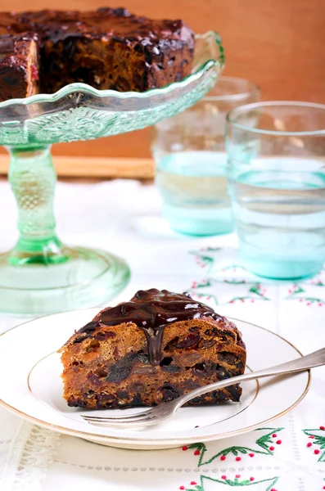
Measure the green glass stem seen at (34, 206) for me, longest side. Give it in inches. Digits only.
3.3
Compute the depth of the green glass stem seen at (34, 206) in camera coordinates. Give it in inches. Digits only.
33.9
